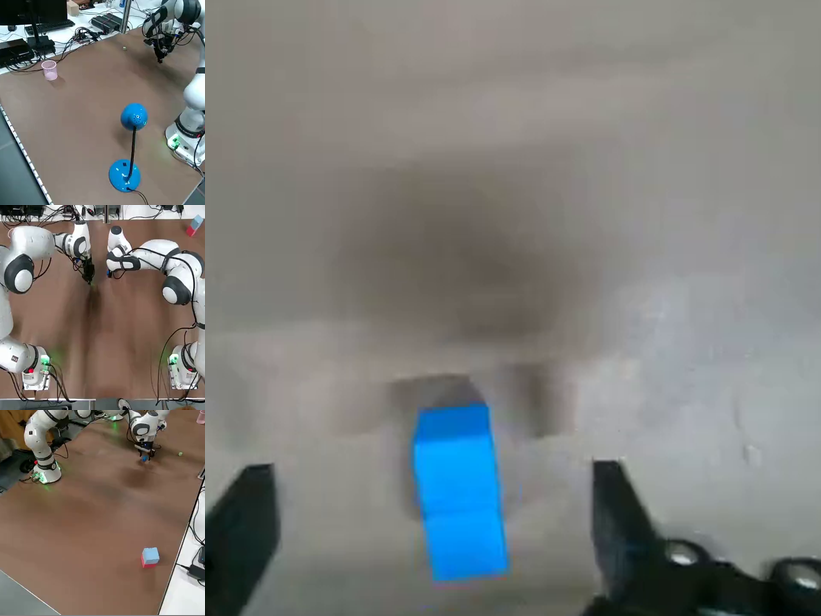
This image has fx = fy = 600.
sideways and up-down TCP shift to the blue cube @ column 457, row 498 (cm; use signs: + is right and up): [0.5, -0.1]
